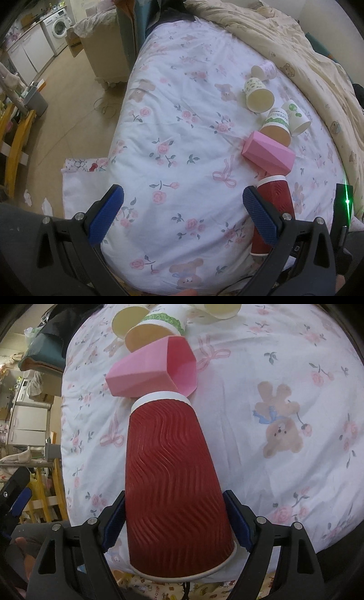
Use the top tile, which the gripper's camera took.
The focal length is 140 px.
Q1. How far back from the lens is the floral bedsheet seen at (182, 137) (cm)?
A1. 25.1 centimetres

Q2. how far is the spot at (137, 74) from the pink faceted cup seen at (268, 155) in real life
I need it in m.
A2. 0.332 metres

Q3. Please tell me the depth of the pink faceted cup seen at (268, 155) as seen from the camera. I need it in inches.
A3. 8.3 inches

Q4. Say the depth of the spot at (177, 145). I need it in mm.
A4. 243 millimetres

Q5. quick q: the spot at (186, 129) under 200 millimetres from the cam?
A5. No

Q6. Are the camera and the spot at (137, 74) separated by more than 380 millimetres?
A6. No

